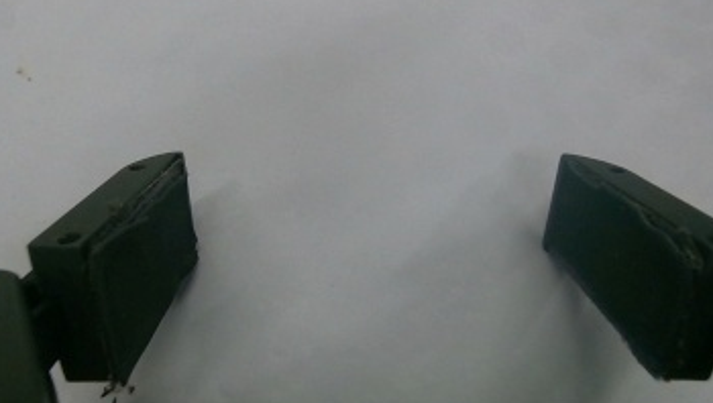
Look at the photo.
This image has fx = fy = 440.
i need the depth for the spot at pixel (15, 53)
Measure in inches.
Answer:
approximately 4.7 inches
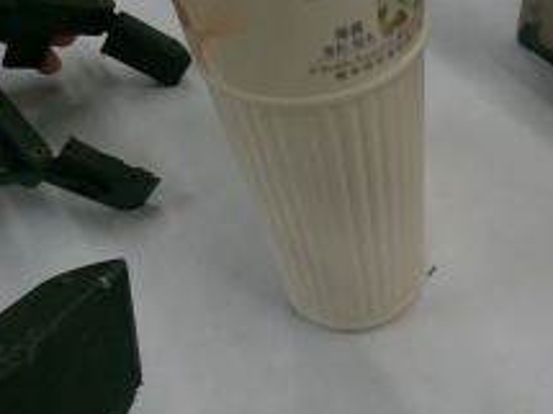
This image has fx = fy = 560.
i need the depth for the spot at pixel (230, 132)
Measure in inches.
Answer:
approximately 6.0 inches
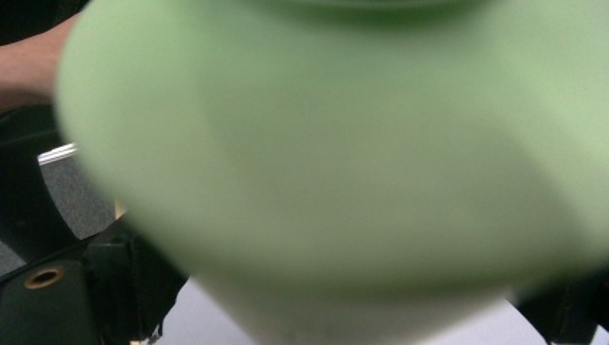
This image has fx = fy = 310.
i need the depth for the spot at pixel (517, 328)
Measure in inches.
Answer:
approximately 7.1 inches
